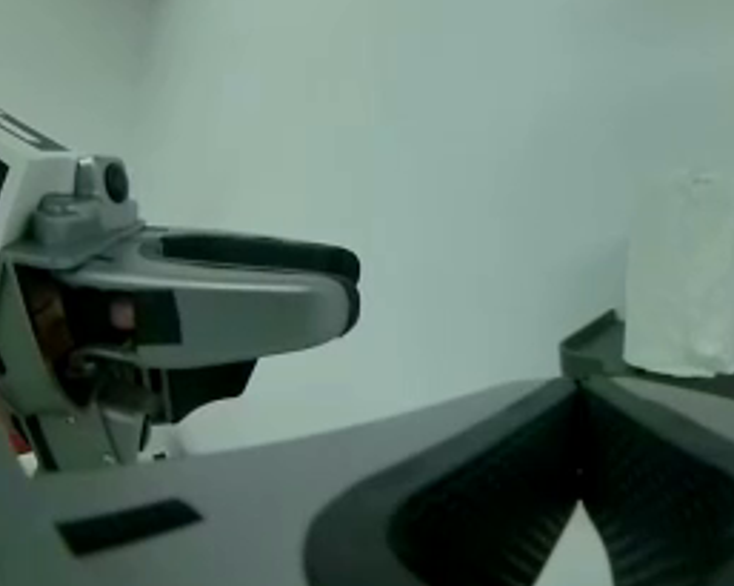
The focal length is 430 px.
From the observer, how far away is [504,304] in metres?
0.374

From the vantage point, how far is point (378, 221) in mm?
504

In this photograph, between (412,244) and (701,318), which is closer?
(701,318)

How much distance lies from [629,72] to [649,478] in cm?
28.7

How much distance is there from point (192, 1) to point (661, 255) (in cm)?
150.4

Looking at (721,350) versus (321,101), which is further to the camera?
(321,101)

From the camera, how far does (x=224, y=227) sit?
0.932 metres

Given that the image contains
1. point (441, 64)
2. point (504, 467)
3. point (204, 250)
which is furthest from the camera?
point (441, 64)

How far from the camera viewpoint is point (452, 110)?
390 mm

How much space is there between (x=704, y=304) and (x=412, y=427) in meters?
0.162

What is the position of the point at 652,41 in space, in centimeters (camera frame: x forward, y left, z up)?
(22.0, -18.8, 17.4)

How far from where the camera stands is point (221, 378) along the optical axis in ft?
0.789

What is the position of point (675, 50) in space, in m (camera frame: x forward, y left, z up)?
(0.208, -0.198, 0.162)

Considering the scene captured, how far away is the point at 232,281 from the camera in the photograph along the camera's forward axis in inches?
6.29

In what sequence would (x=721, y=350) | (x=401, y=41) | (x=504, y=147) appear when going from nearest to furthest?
1. (x=721, y=350)
2. (x=504, y=147)
3. (x=401, y=41)

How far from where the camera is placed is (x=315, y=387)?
685 mm

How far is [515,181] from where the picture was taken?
342mm

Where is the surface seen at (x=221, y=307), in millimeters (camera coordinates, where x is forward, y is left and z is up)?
(157, 48, -6)

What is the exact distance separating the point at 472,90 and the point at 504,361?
9.89 inches

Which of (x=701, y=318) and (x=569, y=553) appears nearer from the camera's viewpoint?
(x=701, y=318)

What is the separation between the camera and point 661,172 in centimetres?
23.7

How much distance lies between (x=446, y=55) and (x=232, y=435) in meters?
0.969

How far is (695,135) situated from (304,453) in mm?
282
